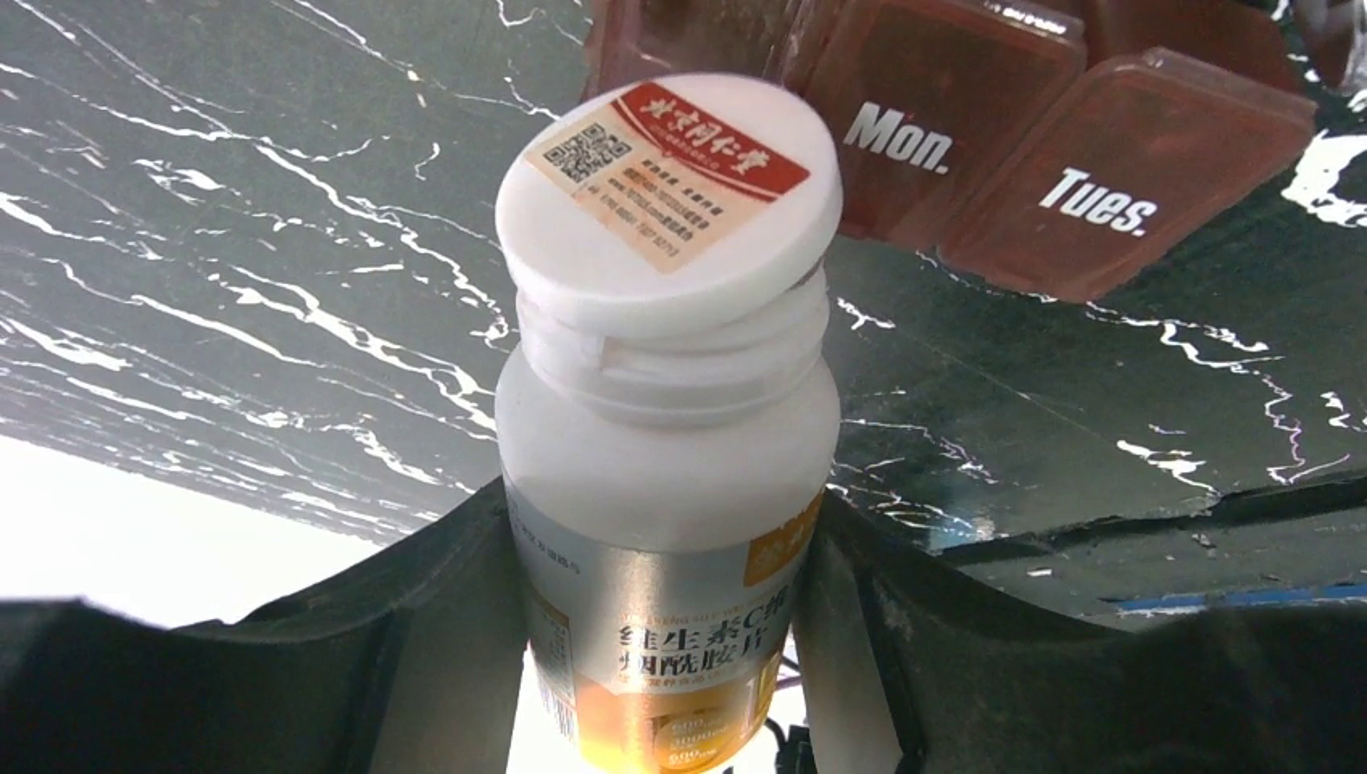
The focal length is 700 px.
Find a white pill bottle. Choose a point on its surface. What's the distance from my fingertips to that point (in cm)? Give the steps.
Where the fingertips would meet: pixel (659, 476), depth ≈ 14.9 cm
White pill bottle: pixel (666, 403), depth ≈ 8.0 cm
Ahead = object depth − fingertip depth = 8.0 − 14.9 = -6.9 cm
Right of the fingertips ≈ 0.2 cm
Down from the fingertips ≈ -1.7 cm
Total distance = √(ahead² + right² + down²) = √((-6.9)² + 0.2² + (-1.7)²) = 7.1 cm
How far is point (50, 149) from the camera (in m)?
0.170
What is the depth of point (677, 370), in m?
0.077
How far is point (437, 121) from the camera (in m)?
0.136
